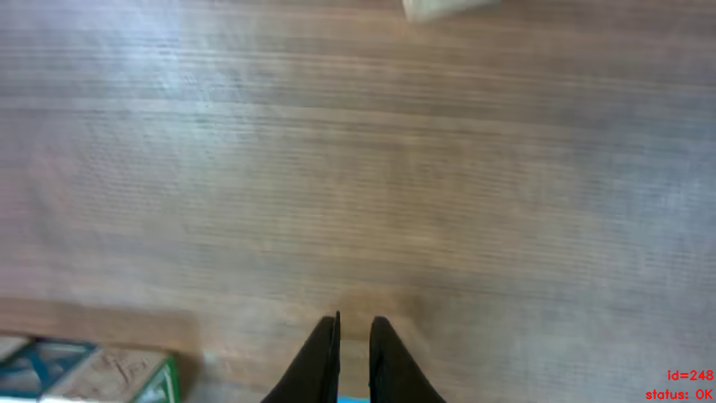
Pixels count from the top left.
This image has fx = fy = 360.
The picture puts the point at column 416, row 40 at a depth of 4 inches.
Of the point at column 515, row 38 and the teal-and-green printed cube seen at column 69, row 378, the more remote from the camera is the teal-and-green printed cube seen at column 69, row 378.
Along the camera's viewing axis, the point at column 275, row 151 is 5 inches out.
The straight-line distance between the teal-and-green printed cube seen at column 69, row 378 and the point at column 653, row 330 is 8 inches.
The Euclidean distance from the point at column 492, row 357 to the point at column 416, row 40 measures 5 inches.
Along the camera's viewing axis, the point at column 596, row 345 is 5 inches out.
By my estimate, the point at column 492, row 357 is 5 inches from the camera.
